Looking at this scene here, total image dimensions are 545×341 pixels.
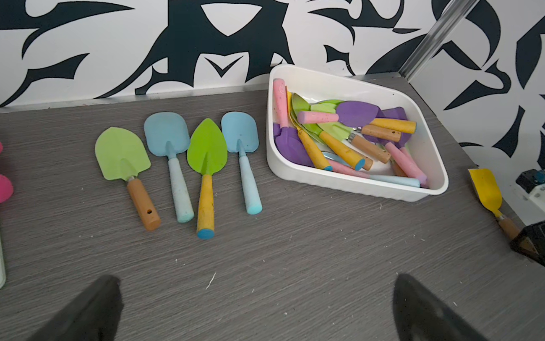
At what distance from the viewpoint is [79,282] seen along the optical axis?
1.186ft

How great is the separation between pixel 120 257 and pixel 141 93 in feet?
1.025

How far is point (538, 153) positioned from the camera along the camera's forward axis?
2.244ft

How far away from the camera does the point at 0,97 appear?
1.413ft

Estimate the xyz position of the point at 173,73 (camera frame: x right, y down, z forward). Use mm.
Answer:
(-204, -187, 542)

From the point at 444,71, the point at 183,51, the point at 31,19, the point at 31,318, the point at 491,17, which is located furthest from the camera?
the point at 444,71

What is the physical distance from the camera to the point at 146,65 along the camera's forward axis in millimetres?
504

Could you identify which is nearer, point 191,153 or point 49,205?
point 49,205

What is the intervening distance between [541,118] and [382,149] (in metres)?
0.358

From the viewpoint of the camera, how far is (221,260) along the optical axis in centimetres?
43.4

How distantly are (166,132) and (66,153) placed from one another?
0.525ft

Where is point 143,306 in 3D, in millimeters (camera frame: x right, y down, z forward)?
(-169, 163, 375)

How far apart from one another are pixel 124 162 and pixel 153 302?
8.09 inches

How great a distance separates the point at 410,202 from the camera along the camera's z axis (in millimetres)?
609

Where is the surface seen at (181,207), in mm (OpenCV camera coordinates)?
(-139, 51, 426)

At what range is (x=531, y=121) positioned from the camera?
2.220 feet

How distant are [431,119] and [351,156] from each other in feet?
1.256

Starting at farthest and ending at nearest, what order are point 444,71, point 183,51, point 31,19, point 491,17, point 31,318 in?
1. point 444,71
2. point 491,17
3. point 183,51
4. point 31,19
5. point 31,318

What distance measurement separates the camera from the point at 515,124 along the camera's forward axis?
704 millimetres

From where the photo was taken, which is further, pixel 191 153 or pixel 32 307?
pixel 191 153

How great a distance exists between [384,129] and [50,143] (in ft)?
2.085

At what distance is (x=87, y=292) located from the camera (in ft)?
0.271

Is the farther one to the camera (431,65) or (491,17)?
(431,65)
